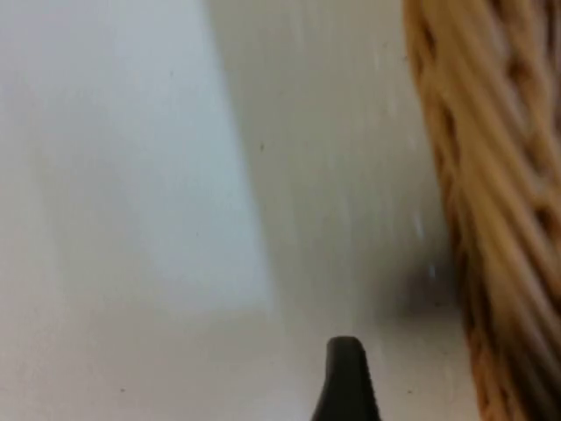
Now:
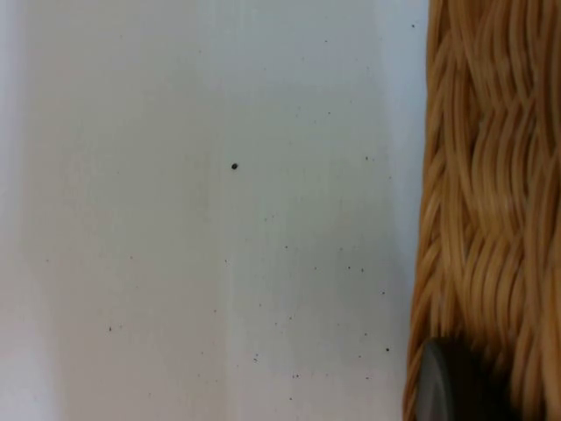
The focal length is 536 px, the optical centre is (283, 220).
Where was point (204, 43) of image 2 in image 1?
out of view
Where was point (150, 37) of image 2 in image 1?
out of view
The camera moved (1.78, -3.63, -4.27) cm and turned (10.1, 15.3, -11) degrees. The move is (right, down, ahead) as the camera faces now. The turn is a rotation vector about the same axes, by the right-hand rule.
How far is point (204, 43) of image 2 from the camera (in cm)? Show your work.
Match in image 1: out of view, so can't triangulate
Estimated depth ≈ 20.3 cm
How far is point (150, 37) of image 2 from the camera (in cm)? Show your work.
Match in image 1: out of view, so can't triangulate
Estimated depth ≈ 19.3 cm
